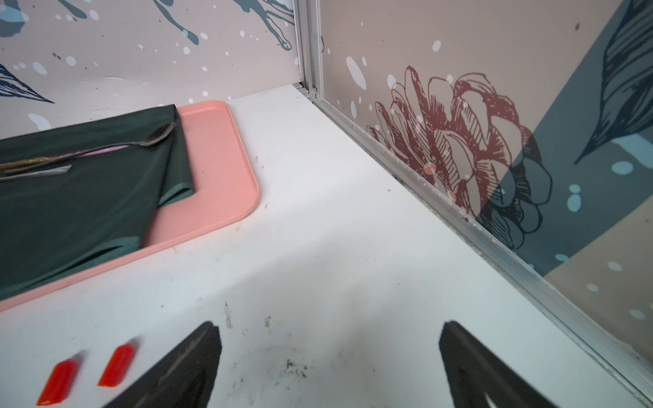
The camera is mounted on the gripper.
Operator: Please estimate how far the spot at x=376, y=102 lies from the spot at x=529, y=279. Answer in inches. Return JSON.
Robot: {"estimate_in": 11.8}
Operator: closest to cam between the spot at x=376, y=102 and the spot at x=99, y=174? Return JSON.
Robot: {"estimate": "spot at x=99, y=174"}
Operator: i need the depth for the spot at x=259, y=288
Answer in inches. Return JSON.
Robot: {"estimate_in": 8.0}
